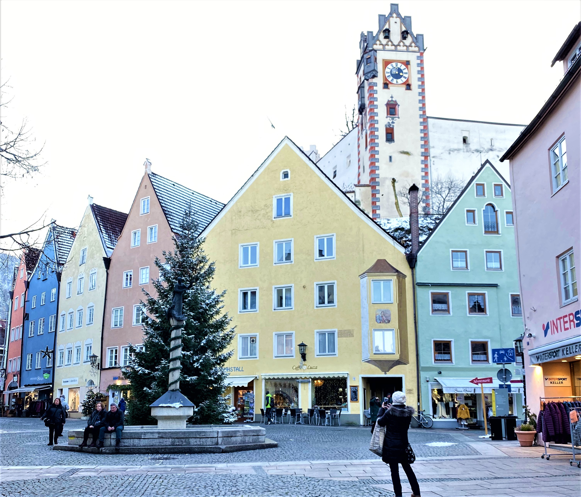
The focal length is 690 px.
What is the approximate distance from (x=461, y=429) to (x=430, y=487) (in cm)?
2015

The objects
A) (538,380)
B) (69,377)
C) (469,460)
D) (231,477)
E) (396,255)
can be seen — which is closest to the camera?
(231,477)

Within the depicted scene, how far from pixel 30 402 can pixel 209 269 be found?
1339 inches

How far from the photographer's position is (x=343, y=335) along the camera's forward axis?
121 ft

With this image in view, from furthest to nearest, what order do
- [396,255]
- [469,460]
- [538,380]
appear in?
[396,255] > [538,380] > [469,460]

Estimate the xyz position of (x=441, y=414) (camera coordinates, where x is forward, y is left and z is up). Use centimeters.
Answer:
(3575, -785, -860)

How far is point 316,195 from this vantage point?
3984 centimetres

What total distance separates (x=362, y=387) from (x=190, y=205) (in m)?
14.3

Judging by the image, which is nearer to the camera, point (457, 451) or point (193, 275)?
point (457, 451)

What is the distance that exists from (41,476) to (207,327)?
46.9ft

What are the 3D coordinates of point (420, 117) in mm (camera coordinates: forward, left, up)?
(58344, -10970, 11109)

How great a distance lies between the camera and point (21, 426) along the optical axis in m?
36.4

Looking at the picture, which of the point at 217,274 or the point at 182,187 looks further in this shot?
the point at 182,187

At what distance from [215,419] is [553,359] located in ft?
42.1

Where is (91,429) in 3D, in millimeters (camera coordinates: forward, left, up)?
(18234, 5256, -4794)

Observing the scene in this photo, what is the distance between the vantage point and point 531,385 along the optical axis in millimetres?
20484

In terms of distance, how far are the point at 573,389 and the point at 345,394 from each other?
1820 cm

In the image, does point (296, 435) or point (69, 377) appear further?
point (69, 377)

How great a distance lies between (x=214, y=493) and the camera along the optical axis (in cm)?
1138

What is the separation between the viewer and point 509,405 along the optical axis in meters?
35.9

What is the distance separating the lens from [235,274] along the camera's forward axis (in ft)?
133

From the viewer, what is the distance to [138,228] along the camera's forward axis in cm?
4753

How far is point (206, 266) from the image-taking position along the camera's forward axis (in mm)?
40438
